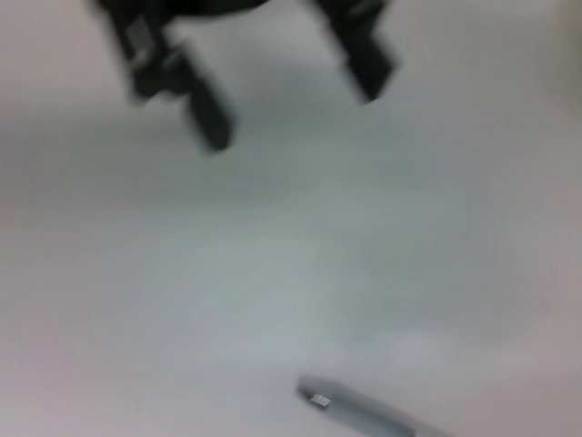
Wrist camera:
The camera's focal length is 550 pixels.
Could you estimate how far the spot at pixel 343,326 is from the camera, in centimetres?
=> 26.8 centimetres
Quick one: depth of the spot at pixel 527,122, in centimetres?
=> 30.0 centimetres
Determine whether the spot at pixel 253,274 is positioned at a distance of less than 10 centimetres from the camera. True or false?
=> False
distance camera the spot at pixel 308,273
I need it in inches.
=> 10.9 inches
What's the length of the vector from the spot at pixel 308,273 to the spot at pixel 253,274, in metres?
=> 0.028 metres
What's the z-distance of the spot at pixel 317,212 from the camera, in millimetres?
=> 286 millimetres
